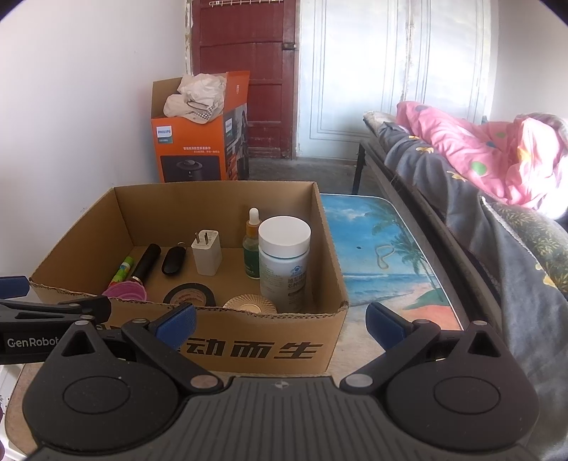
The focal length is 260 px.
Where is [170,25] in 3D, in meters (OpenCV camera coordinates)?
(-0.730, -1.425, 1.198)

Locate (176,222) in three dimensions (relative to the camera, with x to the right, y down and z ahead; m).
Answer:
(-0.157, -0.029, 0.374)

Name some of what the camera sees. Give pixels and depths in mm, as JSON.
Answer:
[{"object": "table", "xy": [387, 255], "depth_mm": 398}, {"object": "charger", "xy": [207, 256], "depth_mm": 335}, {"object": "dropper bottle", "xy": [251, 254], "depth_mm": 327}, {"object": "tape roll", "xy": [190, 295], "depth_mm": 310}, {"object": "cardboard box", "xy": [227, 340], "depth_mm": 198}]

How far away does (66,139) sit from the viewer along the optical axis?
0.689 meters

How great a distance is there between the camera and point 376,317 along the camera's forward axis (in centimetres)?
11.2

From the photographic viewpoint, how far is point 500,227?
340 millimetres

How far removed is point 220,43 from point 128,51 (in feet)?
2.747

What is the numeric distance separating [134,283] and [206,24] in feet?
6.603

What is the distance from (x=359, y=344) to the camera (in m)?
0.270

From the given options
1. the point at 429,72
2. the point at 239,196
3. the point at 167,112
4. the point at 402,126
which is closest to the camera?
the point at 239,196

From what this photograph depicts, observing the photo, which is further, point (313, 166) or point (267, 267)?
point (313, 166)

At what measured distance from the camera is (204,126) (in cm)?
114.5

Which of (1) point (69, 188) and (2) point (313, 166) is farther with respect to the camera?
(2) point (313, 166)

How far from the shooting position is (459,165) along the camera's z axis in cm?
61.1

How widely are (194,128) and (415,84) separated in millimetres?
1571

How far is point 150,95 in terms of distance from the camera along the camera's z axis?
1.223 meters

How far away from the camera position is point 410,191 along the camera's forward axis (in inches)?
26.49
